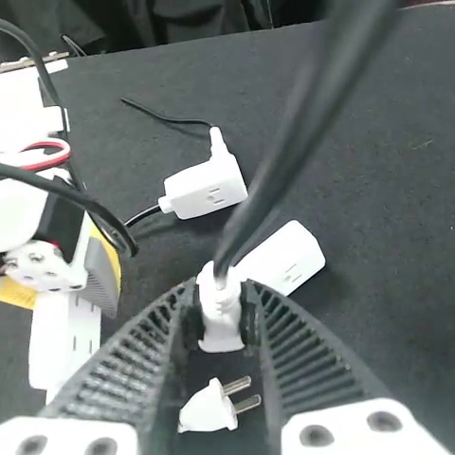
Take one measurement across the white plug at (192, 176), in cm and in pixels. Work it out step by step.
True size ≈ 4.8 cm
Edges: (164, 186), (236, 161)
Apparent size = √((236 - 164)² + (186 - 161)²) = 76 px
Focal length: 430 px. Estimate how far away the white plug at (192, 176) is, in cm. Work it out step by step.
Depth = focal length · true size / apparent size = 430 · 4.8 / 76 = 27.2 cm
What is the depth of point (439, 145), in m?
0.262
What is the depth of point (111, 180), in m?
0.311
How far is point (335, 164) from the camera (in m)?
0.272
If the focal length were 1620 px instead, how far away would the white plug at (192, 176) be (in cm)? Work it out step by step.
Depth = focal length · true size / apparent size = 1620 · 4.8 / 76 = 102.3 cm
